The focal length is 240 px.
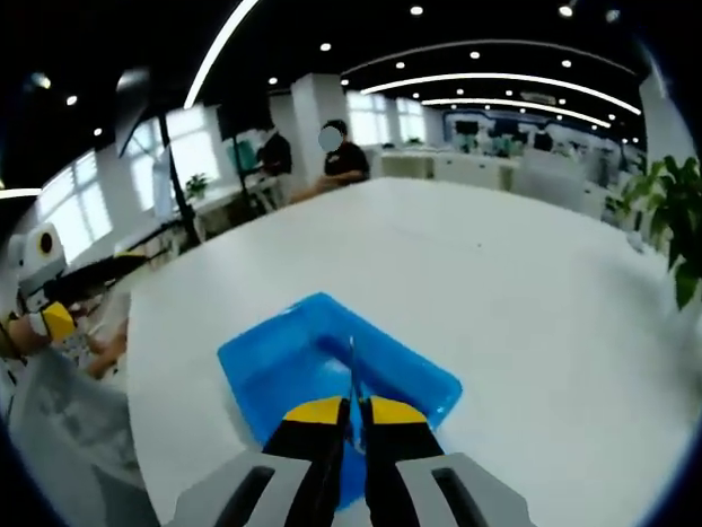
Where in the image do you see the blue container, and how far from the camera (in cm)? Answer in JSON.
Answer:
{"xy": [328, 370], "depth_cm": 21.1}

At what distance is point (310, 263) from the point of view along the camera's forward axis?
1.385 ft

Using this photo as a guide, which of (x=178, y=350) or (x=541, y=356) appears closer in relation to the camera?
(x=541, y=356)

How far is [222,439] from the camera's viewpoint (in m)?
0.147

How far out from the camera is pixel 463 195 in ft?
2.423

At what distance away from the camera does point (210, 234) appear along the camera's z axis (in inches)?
93.74

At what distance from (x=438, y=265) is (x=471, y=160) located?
229.3cm

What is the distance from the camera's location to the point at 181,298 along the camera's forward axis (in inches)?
14.81

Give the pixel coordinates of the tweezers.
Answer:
(352, 370)

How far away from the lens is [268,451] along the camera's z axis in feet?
0.170

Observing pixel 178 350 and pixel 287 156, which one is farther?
pixel 287 156

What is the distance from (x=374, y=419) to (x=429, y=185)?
973 millimetres

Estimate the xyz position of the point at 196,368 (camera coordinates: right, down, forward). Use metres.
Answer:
(-0.188, 0.123, 0.225)

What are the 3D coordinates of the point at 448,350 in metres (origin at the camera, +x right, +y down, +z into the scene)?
(0.099, 0.087, 0.216)

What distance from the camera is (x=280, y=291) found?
0.352 metres

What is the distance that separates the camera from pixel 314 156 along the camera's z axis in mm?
3495

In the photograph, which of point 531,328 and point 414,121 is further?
point 414,121

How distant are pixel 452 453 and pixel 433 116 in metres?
7.022

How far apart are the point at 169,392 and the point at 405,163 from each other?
3421mm
